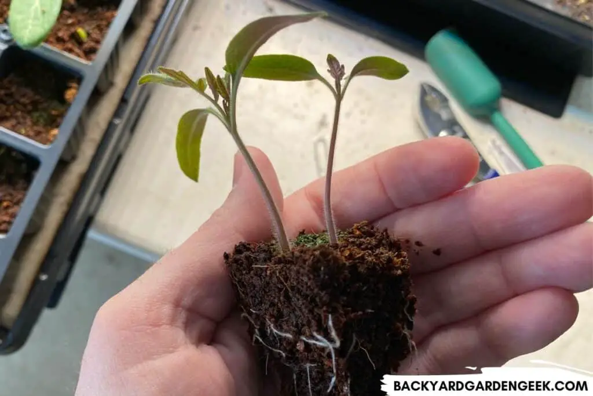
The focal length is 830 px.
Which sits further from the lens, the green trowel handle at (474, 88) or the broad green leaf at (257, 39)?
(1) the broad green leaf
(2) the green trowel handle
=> (2) the green trowel handle
